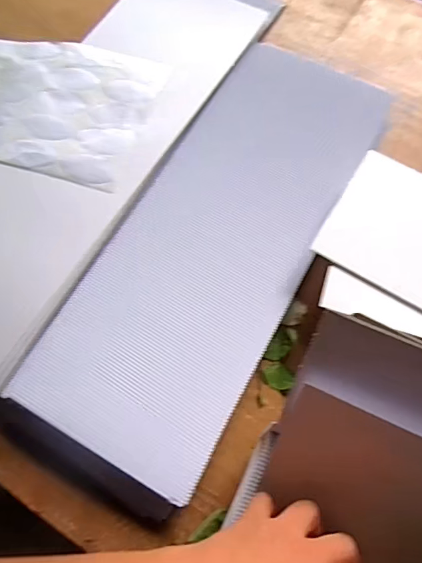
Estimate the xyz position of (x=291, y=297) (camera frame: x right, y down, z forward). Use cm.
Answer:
(9.1, 1.8, 50.2)

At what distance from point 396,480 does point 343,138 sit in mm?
424

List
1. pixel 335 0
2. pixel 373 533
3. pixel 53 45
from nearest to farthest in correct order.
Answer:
pixel 373 533
pixel 53 45
pixel 335 0

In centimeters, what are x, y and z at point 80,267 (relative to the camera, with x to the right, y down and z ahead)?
(-15.0, -1.6, 50.3)

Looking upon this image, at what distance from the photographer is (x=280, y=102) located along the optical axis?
0.60m

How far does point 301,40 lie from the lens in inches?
27.23

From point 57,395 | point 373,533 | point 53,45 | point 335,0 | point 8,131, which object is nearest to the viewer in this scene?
point 373,533

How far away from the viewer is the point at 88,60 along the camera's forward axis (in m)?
0.61

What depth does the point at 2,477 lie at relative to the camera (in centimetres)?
44.1

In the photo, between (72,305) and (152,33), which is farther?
(152,33)

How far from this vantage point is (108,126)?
0.57 meters

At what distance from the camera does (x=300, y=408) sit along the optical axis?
13.22 inches

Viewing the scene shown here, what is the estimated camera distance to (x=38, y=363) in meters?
0.47

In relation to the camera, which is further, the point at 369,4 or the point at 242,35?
the point at 369,4

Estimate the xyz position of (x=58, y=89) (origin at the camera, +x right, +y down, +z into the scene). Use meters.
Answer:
(-0.206, -0.261, 0.591)

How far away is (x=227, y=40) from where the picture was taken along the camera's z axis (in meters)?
0.63

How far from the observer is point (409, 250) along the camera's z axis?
1.604 feet

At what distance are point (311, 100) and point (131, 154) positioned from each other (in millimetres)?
254

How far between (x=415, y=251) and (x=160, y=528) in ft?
1.28

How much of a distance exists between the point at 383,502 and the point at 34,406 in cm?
32.6

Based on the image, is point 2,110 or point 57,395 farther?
point 2,110

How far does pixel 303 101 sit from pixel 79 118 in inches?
11.76

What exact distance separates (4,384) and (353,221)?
1.363 ft
